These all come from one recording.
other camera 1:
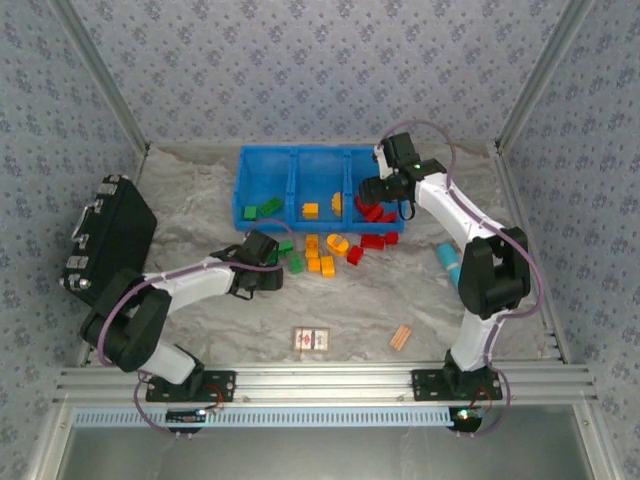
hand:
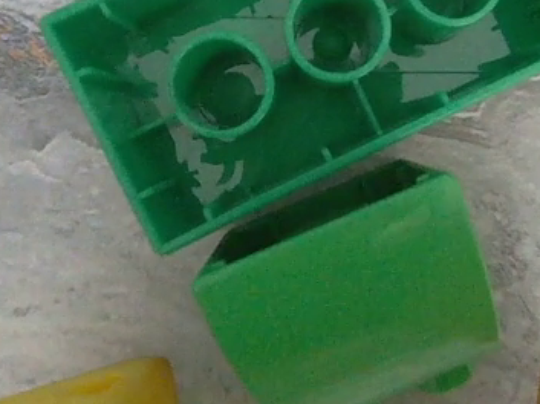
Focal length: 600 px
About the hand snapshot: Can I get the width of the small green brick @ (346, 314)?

Around 0.031 metres across.

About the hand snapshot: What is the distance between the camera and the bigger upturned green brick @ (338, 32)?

It's about 0.094 metres away.

